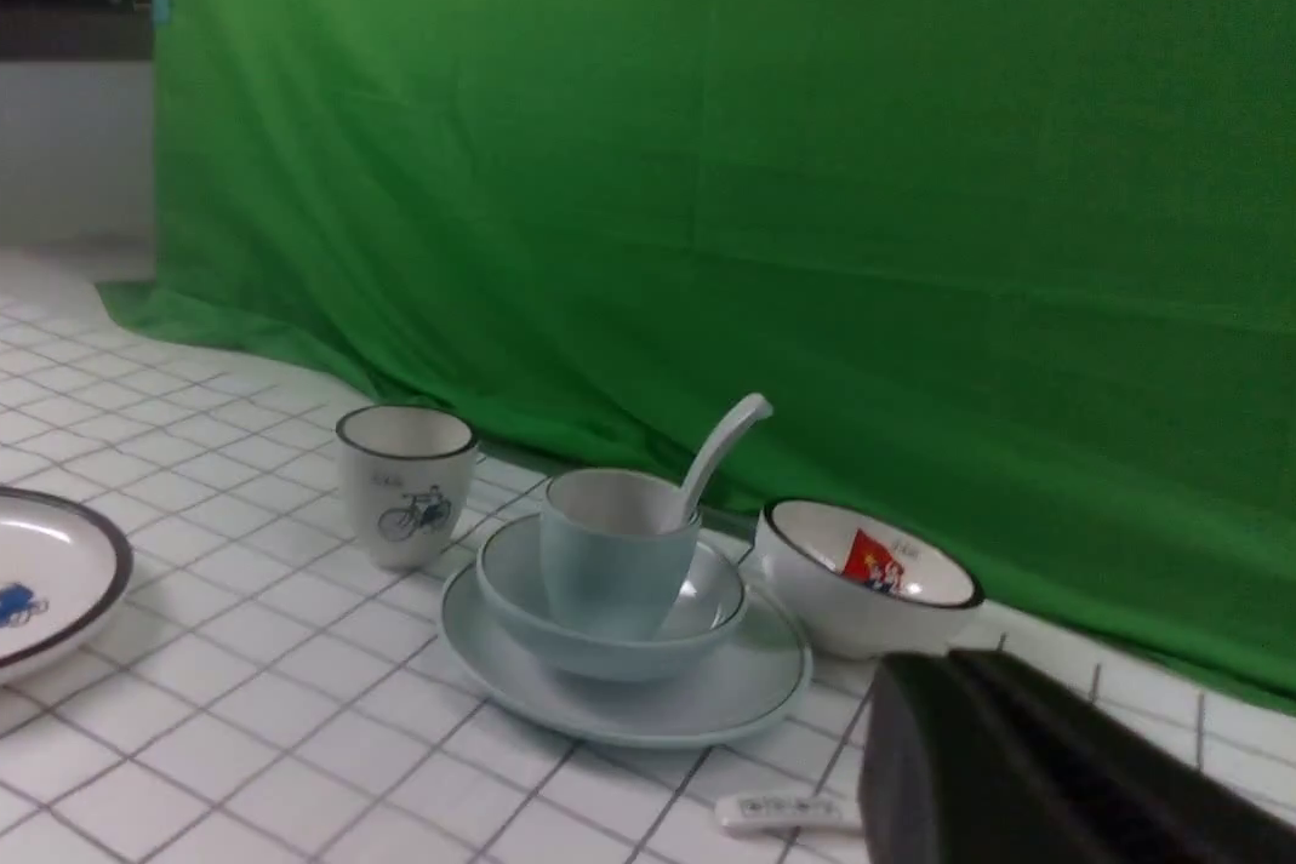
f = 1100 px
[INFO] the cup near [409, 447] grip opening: 7cm
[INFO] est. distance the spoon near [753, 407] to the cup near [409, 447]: 21cm
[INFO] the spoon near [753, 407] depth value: 49cm
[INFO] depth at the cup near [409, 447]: 62cm
